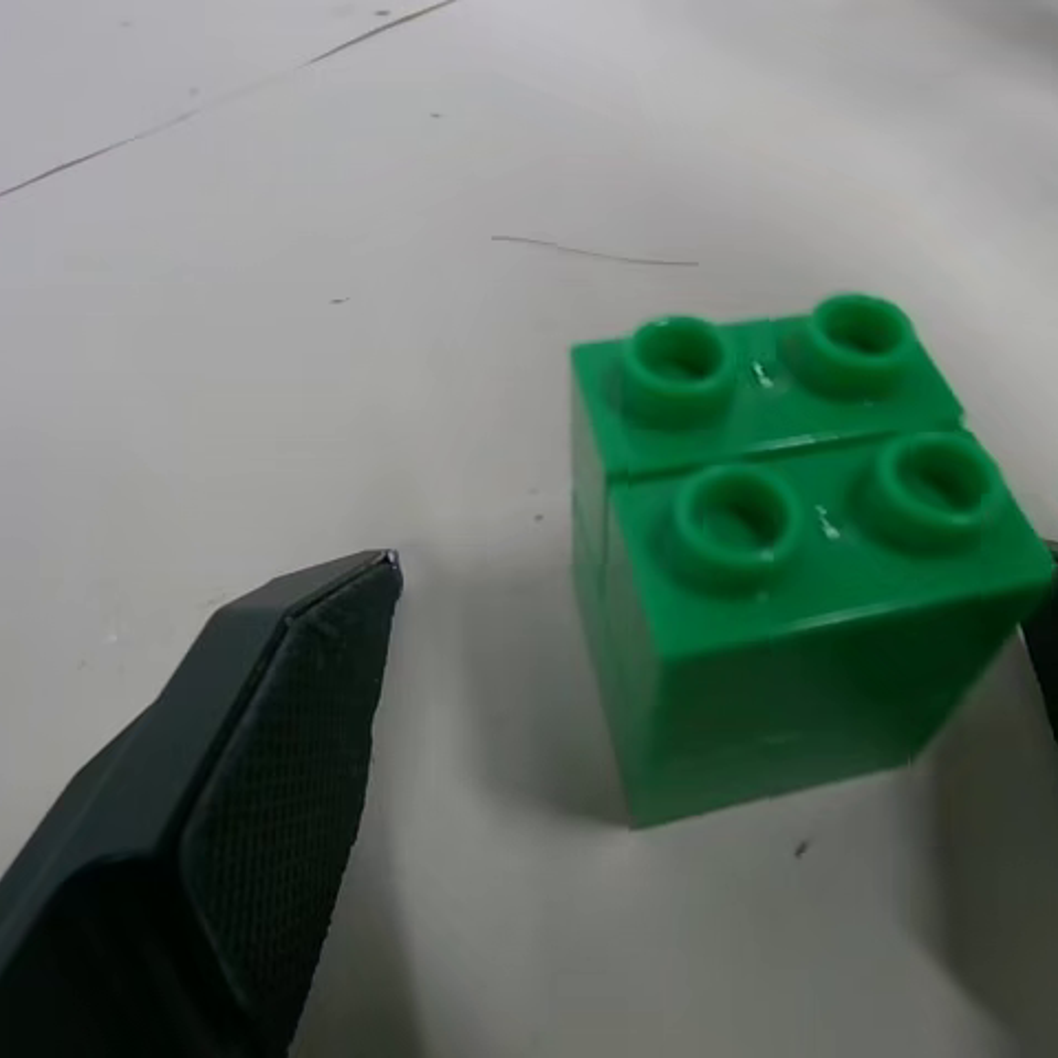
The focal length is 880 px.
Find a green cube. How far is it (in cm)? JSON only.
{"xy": [807, 556], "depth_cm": 6.8}
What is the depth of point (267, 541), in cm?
10.8
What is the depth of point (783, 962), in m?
0.081
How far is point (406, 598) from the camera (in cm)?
10.4
